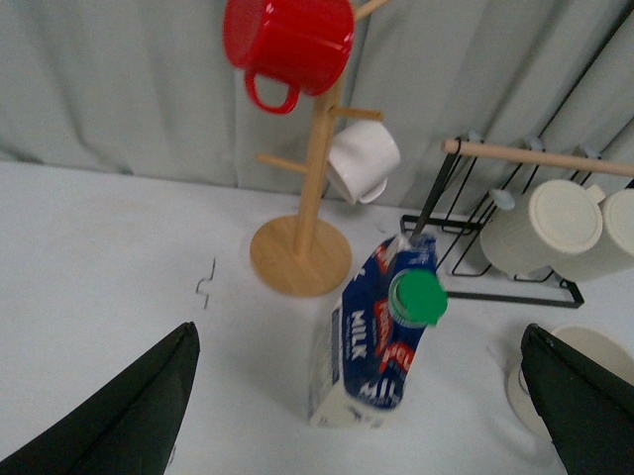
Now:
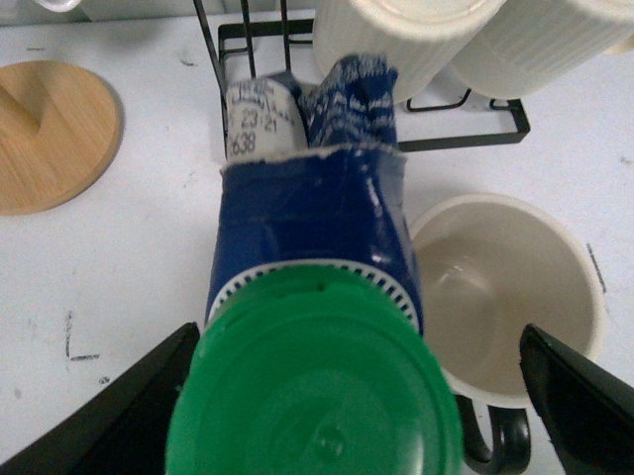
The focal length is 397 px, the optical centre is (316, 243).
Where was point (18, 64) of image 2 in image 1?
[296, 216]
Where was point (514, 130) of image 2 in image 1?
[572, 300]
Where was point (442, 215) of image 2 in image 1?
[562, 330]
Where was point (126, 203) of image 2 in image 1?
hidden
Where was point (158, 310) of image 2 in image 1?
hidden
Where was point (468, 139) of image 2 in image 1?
[548, 300]
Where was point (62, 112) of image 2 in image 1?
[322, 245]
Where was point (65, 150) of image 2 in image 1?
[326, 266]
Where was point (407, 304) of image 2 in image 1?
moved
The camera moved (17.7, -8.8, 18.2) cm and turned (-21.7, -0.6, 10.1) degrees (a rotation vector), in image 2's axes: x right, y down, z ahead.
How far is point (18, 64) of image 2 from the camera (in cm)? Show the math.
Same point in image 1: (296, 216)
Lens distortion: small
With the camera's turn undone = (296, 216) rotated by (21.7, 0.6, -10.1) degrees = (279, 58)
Parallax in x = 279 - 18 = 261 px
Pixels from centre = 279 - 316 = -37 px
Depth = (focal length × move right - pixels from centre × move ahead) / parallax = (397 × 17.7 - (-37) × 18.2) / 261 = (7026.9 - (-673.4)) / 261 = 7700.3 / 261 = 29.5 cm
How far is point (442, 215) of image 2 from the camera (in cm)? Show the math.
Same point in image 1: (562, 330)
Lens distortion: small
With the camera's turn undone = (562, 330) rotated by (21.7, 0.6, -10.1) degrees = (569, 133)
Parallax in x = 569 - 442 = 127 px
Pixels from centre = 569 - 316 = 253 px
Depth = (focal length × move right - pixels from centre × move ahead) / parallax = (397 × 17.7 - 253 × 18.2) / 127 = (7026.9 - 4604.6) / 127 = 2422.3 / 127 = 19.1 cm
